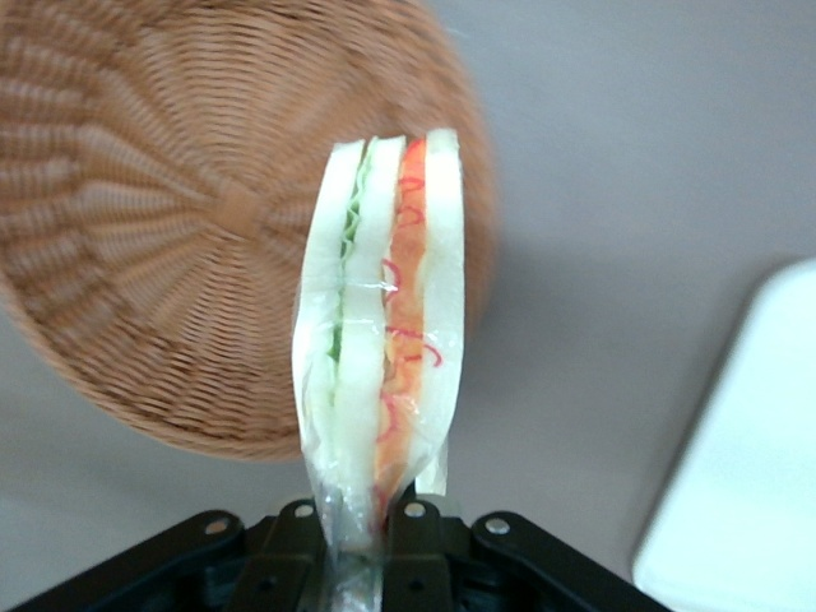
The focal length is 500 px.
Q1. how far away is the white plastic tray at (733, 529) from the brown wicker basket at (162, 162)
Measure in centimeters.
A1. 44.7cm

